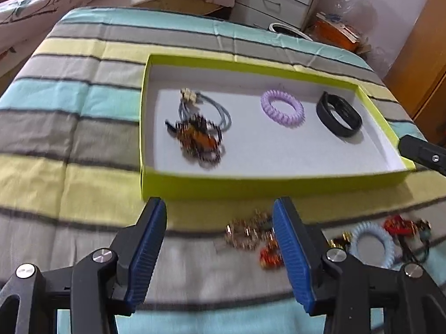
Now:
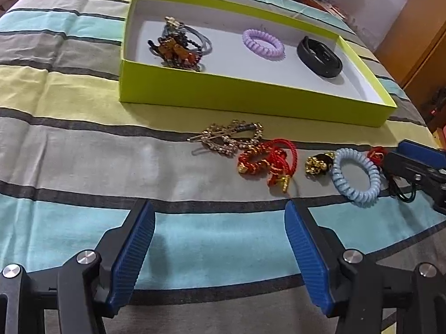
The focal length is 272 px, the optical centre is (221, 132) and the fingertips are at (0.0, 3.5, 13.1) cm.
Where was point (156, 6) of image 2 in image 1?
[171, 73]
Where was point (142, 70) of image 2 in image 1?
[163, 178]
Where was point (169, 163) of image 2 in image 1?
[196, 265]
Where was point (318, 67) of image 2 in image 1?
[337, 127]
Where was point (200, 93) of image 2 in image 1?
[222, 190]
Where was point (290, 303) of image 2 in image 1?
out of view
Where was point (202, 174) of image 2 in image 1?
[227, 273]
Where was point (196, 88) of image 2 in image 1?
[218, 188]
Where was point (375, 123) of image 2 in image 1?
[393, 183]
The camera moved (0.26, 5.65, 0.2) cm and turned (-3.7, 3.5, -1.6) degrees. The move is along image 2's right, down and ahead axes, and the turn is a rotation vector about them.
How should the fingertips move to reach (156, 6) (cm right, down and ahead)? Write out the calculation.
Same point in image 1: (171, 73)
Lens distortion: too large to triangulate
Estimated depth ≈ 27.1 cm
Right of the camera ≈ -7.2 cm
Down from the camera ≈ -14.0 cm
From the fingertips = (right, down, depth) − fingertips = (-7.2, -14.0, 27.1) − (0.0, 3.5, 13.1) = (-7.2, -17.5, 14.0) cm
If I closed now, would that point be between the fingertips? no
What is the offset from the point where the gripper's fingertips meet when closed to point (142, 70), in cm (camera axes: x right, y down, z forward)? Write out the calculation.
Same point in image 1: (163, 178)
Lens distortion: small
Corrected for the turn = (163, 178) rotated by (3.7, -3.5, 1.6) degrees = (145, 159)
Parallax in y = 159 − 70 = 89 px
Pixels from centre = 159 − 132 = 27 px
Depth = (focal length × move down − pixels from centre × move ahead) ÷ parallax = (272 × 5.65 − 27 × 0.2) ÷ 89 = (1536.8 − 5.4) ÷ 89 = 1531.4 ÷ 89 = 17.2 cm
Right of the camera ≈ -5.3 cm
Down from the camera ≈ -4.2 cm
From the fingertips = (right, down, depth) − fingertips = (-5.3, -4.2, 17.2) − (0.0, 3.5, 13.1) = (-5.3, -7.7, 4.1) cm
If I closed now, would that point be between the fingertips? no
